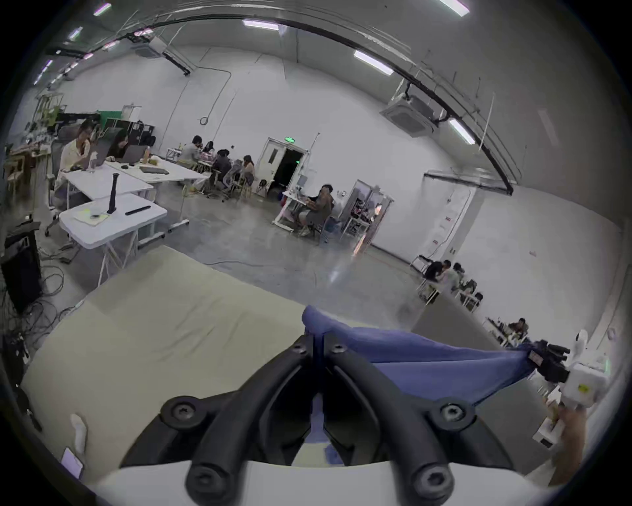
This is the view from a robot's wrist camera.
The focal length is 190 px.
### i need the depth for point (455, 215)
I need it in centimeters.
Its depth is about 618 cm.

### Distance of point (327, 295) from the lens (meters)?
That's 2.57 m.

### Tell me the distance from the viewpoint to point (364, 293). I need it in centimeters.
Point (364, 293) sits about 321 cm away.

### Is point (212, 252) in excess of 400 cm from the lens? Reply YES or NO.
NO.

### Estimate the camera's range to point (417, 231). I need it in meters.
The depth is 7.23 m.

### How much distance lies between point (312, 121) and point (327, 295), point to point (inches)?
Close to 234 in.

